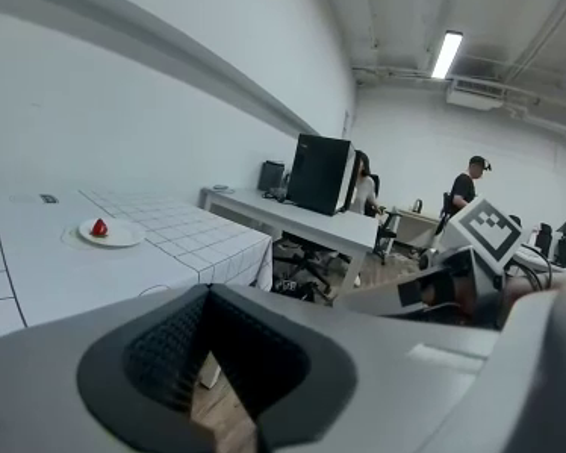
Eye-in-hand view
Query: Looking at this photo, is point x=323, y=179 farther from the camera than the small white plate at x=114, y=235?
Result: Yes.
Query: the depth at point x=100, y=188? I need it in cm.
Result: 70.4 cm.
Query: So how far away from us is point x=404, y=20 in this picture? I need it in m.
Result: 2.150 m.
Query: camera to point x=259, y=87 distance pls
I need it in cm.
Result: 124.5 cm.
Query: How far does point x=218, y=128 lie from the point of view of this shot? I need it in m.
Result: 1.220 m.
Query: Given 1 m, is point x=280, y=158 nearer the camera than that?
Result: No.
